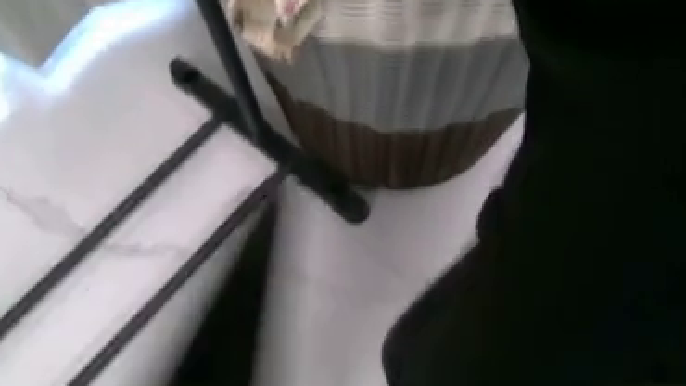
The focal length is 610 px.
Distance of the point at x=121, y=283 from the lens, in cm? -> The point at x=121, y=283 sits about 86.0 cm away.
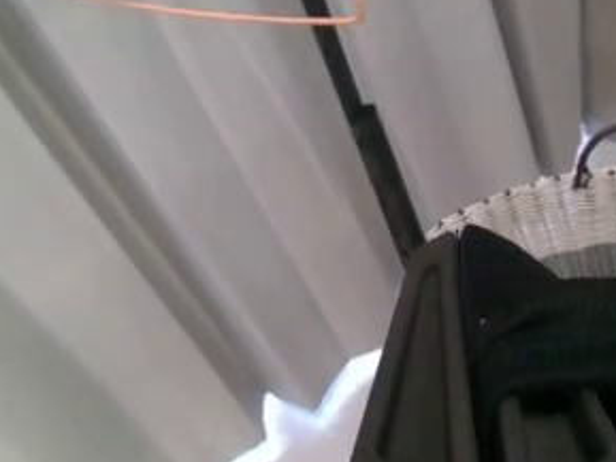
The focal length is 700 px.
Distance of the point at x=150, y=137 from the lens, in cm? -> The point at x=150, y=137 sits about 105.3 cm away.
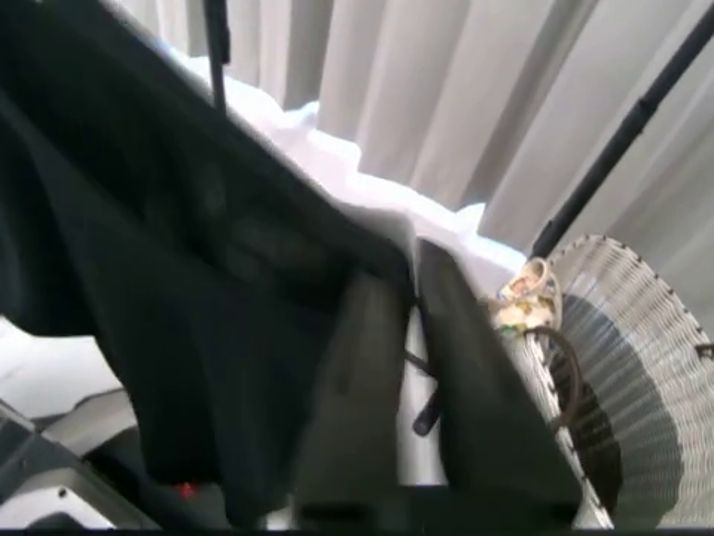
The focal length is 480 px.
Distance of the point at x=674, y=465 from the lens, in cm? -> The point at x=674, y=465 sits about 77.7 cm away.
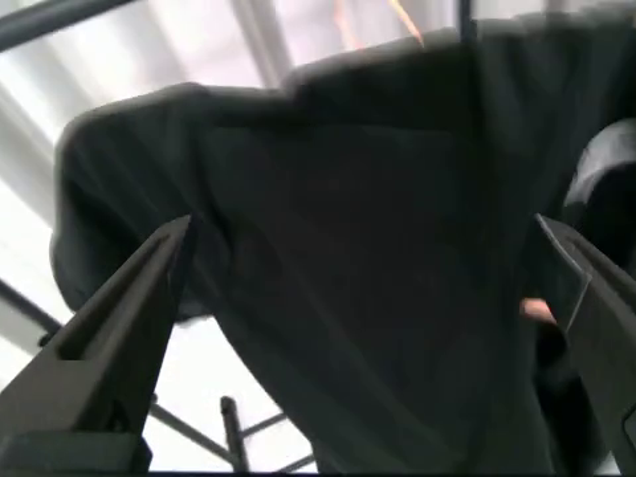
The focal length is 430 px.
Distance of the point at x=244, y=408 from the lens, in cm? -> The point at x=244, y=408 sits about 128.2 cm away.
